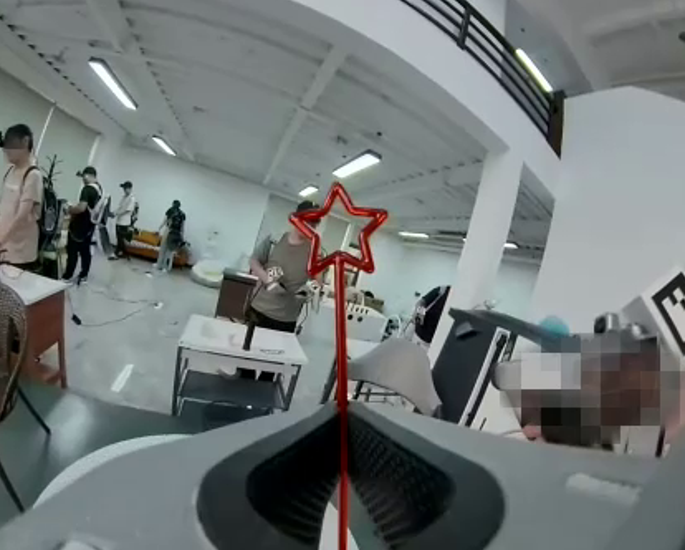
I need the actual distance from the point at (474,396) to the point at (533,310), not the on-screen one. (Unit: m) Digits only.
1.64
Which object has the greater depth, the point at (533,310) or the point at (187,350)?
point at (533,310)
How far back from the lens is the point at (201,400) (m)? Digits only.
1.20
Looking at this photo, what's the depth of the point at (119,352) (m)? Digits only.
1.80
What depth does the camera see the point at (364,183) at (m)? Digits only.
4.52
At what distance from the camera does the point at (474,396) appear (m)? Digits only.
1.06
